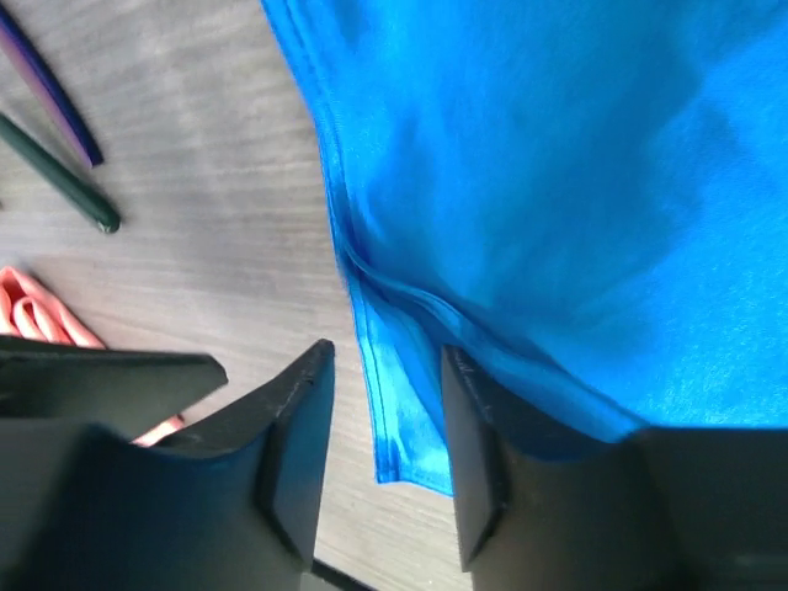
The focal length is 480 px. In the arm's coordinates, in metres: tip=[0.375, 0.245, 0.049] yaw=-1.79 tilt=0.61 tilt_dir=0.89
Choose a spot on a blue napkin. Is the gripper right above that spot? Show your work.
Blue napkin: at (553, 185)
Spot straight below the gripper: (429, 308)
Offset right in the picture: about 0.033 m
Offset up in the picture: about 0.051 m
Picture right, in the arm's axes = (cos(yaw), sin(yaw)) = (cos(-1.79), sin(-1.79)) = (-0.217, -0.976)
Picture up, in the arm's axes = (-sin(yaw), cos(yaw)) = (0.976, -0.217)
Move = offset right * picture right + offset up * picture up = 0.033 * (-0.217, -0.976) + 0.051 * (0.976, -0.217) = (0.043, -0.043) m
New position = tip + move = (0.375, 0.245) + (0.043, -0.043) = (0.418, 0.202) m
Distance to move = sqrt(0.043^2 + (-0.043)^2) = 0.061 m
Lined up (within 0.02 m)? 0.061 >= 0.02, so no
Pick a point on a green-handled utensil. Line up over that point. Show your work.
Green-handled utensil: at (63, 179)
Spot straight below the gripper: (429, 308)
Offset right in the picture: about -0.209 m
Offset up in the picture: about 0.006 m
Picture right, in the arm's axes = (cos(yaw), sin(yaw)) = (cos(-1.79), sin(-1.79)) = (-0.217, -0.976)
Picture up, in the arm's axes = (-sin(yaw), cos(yaw)) = (0.976, -0.217)
Move = offset right * picture right + offset up * picture up = -0.209 * (-0.217, -0.976) + 0.006 * (0.976, -0.217) = (0.051, 0.203) m
New position = tip + move = (0.375, 0.245) + (0.051, 0.203) = (0.426, 0.448) m
Distance to move = sqrt(0.051^2 + 0.203^2) = 0.209 m
Lined up already (within 0.02 m)? 0.209 >= 0.02, so no
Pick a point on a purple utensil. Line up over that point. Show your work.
Purple utensil: at (49, 92)
Spot straight below the gripper: (429, 308)
Offset right in the picture: about -0.193 m
Offset up in the picture: about 0.049 m
Picture right, in the arm's axes = (cos(yaw), sin(yaw)) = (cos(-1.79), sin(-1.79)) = (-0.217, -0.976)
Picture up, in the arm's axes = (-sin(yaw), cos(yaw)) = (0.976, -0.217)
Move = offset right * picture right + offset up * picture up = -0.193 * (-0.217, -0.976) + 0.049 * (0.976, -0.217) = (0.090, 0.178) m
New position = tip + move = (0.375, 0.245) + (0.090, 0.178) = (0.465, 0.423) m
Distance to move = sqrt(0.090^2 + 0.178^2) = 0.199 m
Lined up already (within 0.02 m)? 0.199 >= 0.02, so no
